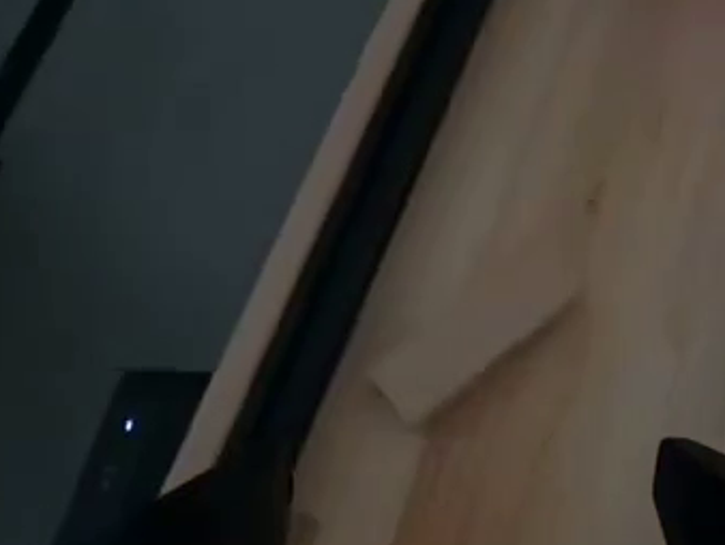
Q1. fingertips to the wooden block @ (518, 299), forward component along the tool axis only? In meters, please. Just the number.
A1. 0.138

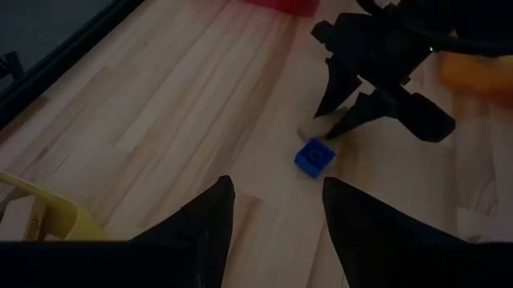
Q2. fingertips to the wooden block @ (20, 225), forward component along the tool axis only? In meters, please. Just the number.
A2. 0.087

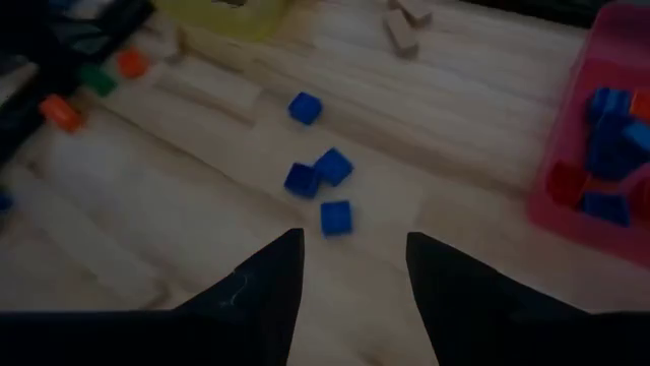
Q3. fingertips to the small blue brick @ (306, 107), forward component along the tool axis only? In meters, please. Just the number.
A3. 0.329

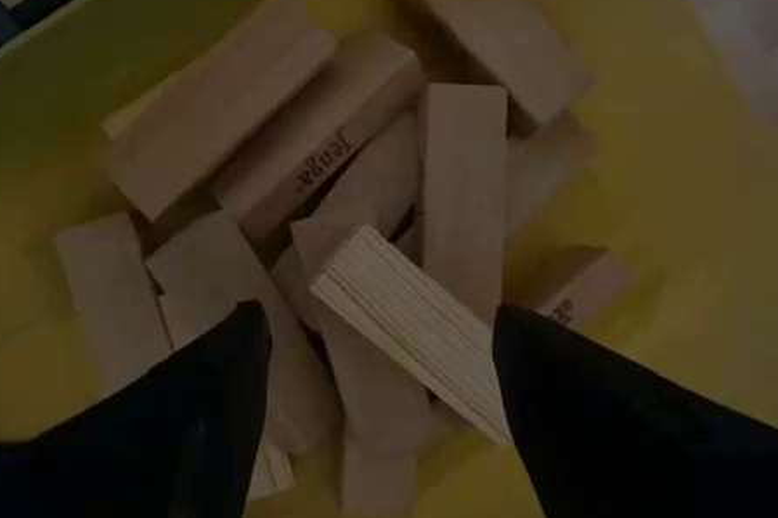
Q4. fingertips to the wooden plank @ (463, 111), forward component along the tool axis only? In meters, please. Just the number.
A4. 0.072

